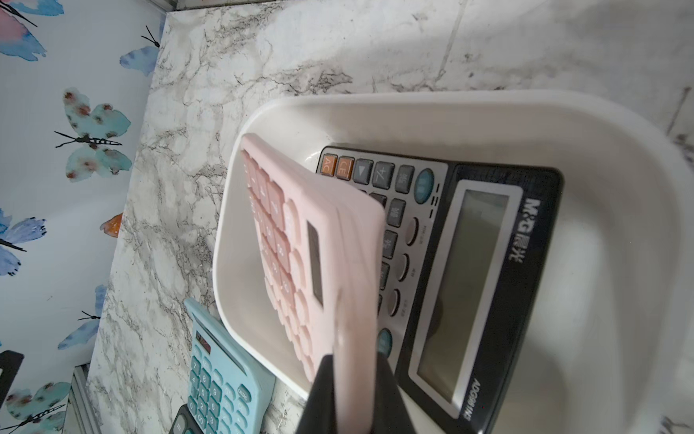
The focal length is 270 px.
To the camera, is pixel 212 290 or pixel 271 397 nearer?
pixel 271 397

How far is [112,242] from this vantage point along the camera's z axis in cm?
55.8

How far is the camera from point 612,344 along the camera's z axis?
0.133 m

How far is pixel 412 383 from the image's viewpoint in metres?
0.156

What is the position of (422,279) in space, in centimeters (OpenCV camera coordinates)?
(4.5, 3.5, 15.7)

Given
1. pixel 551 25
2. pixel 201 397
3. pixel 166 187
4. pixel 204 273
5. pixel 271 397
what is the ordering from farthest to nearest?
1. pixel 166 187
2. pixel 204 273
3. pixel 201 397
4. pixel 271 397
5. pixel 551 25

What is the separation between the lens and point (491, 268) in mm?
131

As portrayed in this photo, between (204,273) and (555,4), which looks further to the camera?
(204,273)

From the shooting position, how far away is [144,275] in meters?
0.427

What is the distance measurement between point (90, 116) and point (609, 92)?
27.34 inches

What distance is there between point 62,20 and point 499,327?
677 mm

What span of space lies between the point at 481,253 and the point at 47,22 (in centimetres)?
65.6

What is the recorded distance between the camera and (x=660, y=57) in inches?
5.26

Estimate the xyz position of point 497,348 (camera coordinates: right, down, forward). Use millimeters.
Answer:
(72, 58, 125)

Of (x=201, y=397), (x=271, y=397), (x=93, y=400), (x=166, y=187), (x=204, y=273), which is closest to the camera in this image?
(x=271, y=397)

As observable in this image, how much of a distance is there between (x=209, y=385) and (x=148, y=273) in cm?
23.9

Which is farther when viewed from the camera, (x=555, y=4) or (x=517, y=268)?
(x=555, y=4)

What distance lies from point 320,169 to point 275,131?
45 millimetres

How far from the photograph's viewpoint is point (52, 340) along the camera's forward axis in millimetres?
531

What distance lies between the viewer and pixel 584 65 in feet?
0.490

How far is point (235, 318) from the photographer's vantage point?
20.1 cm

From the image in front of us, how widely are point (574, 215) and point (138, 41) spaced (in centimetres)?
68.1

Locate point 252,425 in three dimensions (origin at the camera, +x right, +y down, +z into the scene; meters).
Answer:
(-0.086, 0.177, 0.238)
